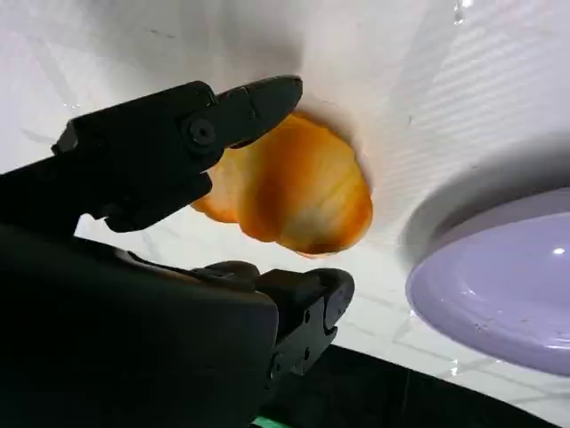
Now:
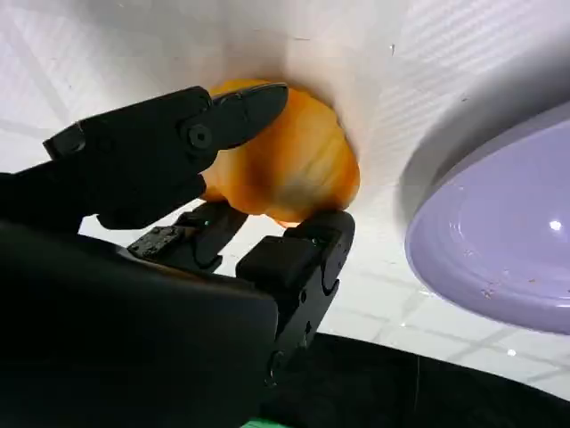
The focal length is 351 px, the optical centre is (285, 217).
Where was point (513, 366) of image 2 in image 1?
[501, 388]
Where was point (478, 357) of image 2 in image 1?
[468, 377]
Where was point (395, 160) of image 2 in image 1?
[404, 207]
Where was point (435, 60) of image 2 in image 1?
[449, 133]
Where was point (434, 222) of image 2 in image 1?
[435, 266]
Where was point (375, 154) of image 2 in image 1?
[385, 201]
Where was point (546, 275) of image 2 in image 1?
[538, 318]
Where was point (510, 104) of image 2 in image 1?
[516, 176]
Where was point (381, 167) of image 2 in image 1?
[390, 211]
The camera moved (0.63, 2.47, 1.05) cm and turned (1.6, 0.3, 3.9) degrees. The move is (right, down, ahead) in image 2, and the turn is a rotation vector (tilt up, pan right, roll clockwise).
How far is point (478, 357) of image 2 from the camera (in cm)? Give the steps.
In image 1: (468, 377)
Lens distortion: small
With the camera's turn undone = (468, 377) rotated by (-1.6, -0.3, -3.9) degrees = (479, 376)
Disparity in y = 376 − 357 = 19 px
Pixels from centre = 376 − 217 = 159 px
Depth = (focal length × move down − pixels from centre × move ahead) / disparity = (351 × 2.47 − 159 × 1.05) / 19 = (866.97 − 166.95) / 19 = 700.02 / 19 = 36.8 cm
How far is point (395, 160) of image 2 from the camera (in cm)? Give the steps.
In image 1: (404, 207)
Lens distortion: small
With the camera's turn undone = (404, 207) rotated by (-1.6, -0.3, -3.9) degrees = (401, 209)
Disparity in y = 209 − 160 = 49 px
Pixels from centre = 209 − 217 = -8 px
Depth = (focal length × move down − pixels from centre × move ahead) / disparity = (351 × 2.47 − (-8) × 1.05) / 49 = (866.97 − (-8.4)) / 49 = 875.37 / 49 = 17.9 cm
